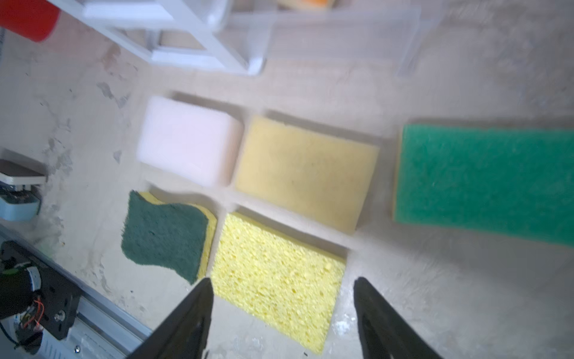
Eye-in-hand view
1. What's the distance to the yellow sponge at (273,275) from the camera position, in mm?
191 millimetres
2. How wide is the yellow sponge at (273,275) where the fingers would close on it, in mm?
77 millimetres
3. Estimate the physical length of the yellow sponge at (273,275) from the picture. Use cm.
12.2 centimetres
